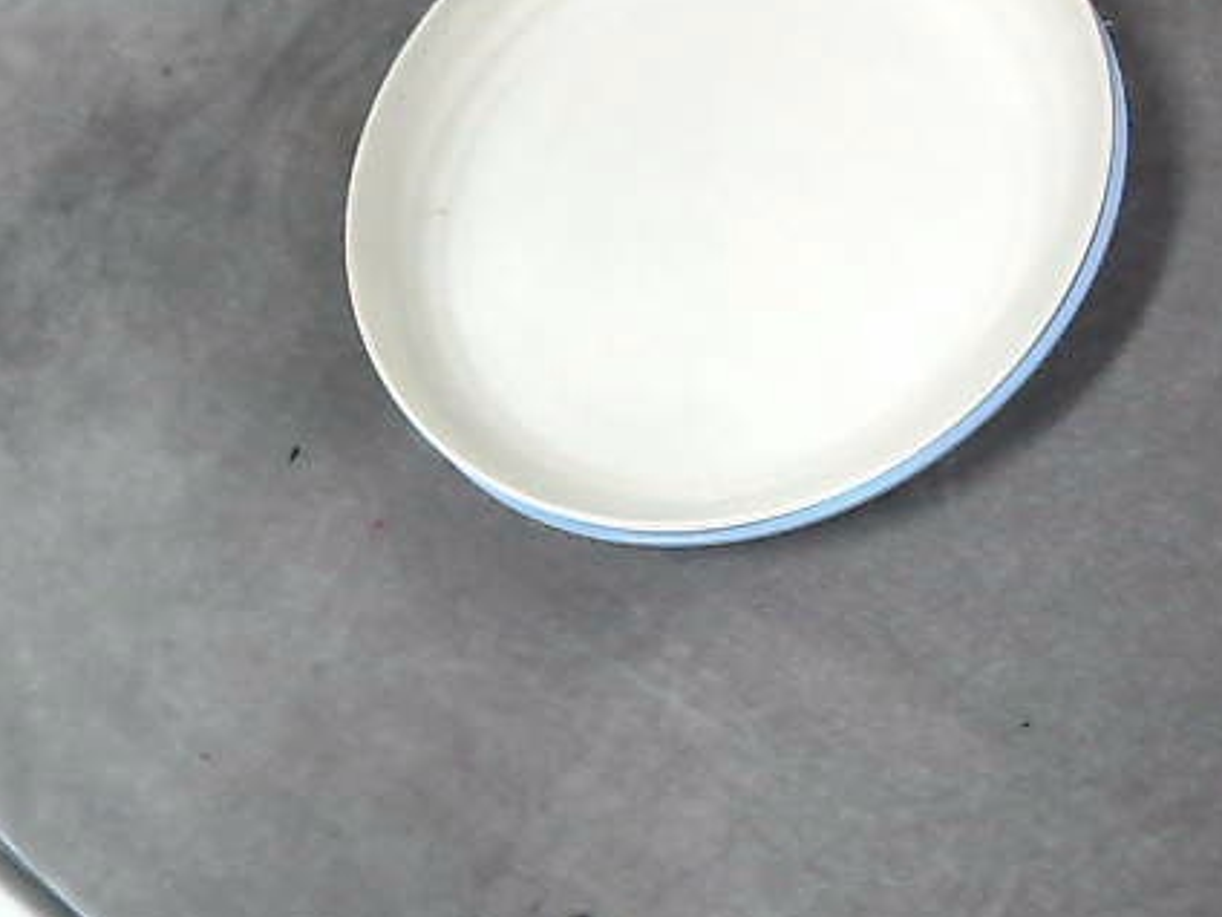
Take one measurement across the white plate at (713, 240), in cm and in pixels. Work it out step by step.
Physical size ≈ 20.1 cm
Opposite edges: (347, 255), (1099, 255)
Apparent size = 1099 - 347 = 752 px
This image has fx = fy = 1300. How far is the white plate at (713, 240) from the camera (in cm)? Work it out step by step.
Depth = focal length × physical size / apparent size = 1300 × 20.1 / 752 = 34.7 cm
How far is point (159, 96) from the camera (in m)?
0.481
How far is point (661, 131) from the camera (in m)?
0.383
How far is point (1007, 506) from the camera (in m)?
0.318
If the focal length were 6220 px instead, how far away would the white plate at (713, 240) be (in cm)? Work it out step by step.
Depth = focal length × physical size / apparent size = 6220 × 20.1 / 752 = 166.3 cm
